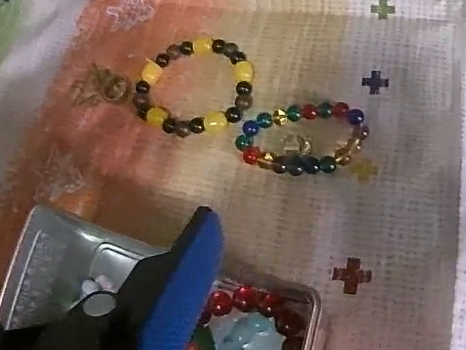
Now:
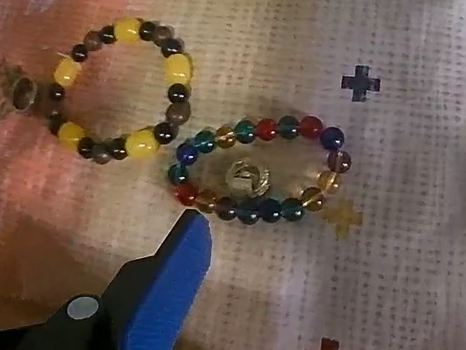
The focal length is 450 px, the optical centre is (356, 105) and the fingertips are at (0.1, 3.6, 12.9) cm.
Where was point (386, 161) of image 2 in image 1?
[394, 132]
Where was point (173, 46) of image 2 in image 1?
[239, 56]
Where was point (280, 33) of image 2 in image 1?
[318, 49]
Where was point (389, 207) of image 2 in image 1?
[397, 162]
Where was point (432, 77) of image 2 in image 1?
[425, 77]
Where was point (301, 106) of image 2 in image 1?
[333, 97]
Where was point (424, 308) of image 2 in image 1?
[423, 229]
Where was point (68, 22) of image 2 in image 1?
[150, 38]
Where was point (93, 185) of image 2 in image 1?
[174, 152]
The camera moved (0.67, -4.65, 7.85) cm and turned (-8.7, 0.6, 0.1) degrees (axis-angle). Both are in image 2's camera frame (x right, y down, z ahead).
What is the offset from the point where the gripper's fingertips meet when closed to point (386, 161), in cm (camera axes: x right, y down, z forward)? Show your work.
In image 1: (394, 132)
Lens distortion: small
Corrected for the turn = (394, 132) rotated by (8.7, -0.6, -0.1) degrees = (389, 63)
Shift in y = 63 - 161 = -98 px
Pixels from centre = 63 - 105 = -42 px
Depth = (focal length * move down - pixels from centre * move ahead) / shift = (450 * (-4.65) - (-42) * 7.85) / (-98) = (-2092.5 - (-329.7)) / (-98) = -1762.8 / (-98) = 18.0 cm
Right of the camera = (x - centre x) * depth / focal length = (386 - 356) * 18.0 / 450 = 1.2 cm
Down from the camera = (y - centre y) * depth / focal length = (161 - 105) * 18.0 / 450 = 2.2 cm
Offset = (right, down, depth) - fingertips = (1.2, 2.2, 18.0) - (0.1, 3.6, 12.9) = (1.1, -1.4, 5.1) cm
Between the fingers? no
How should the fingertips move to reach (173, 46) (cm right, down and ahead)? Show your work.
In image 1: (239, 56)
Lens distortion: large, but it mostly cancels out here
Corrected for the turn = (239, 56) rotated by (8.7, -0.6, -0.1) degrees = (230, -15)
Shift in y = -15 - 46 = -61 px
Pixels from centre = -15 - 105 = -120 px
Depth = (focal length * move down - pixels from centre * move ahead) / shift = (450 * (-4.65) - (-120) * 7.85) / (-61) = (-2092.5 - (-942)) / (-61) = -1150.5 / (-61) = 18.9 cm
Right of the camera ~ -8.2 cm
Down from the camera ~ -2.7 cm
Offset = (right, down, depth) - fingertips = (-8.2, -2.7, 18.9) - (0.1, 3.6, 12.9) = (-8.3, -6.3, 6.0) cm
Between the fingers? no
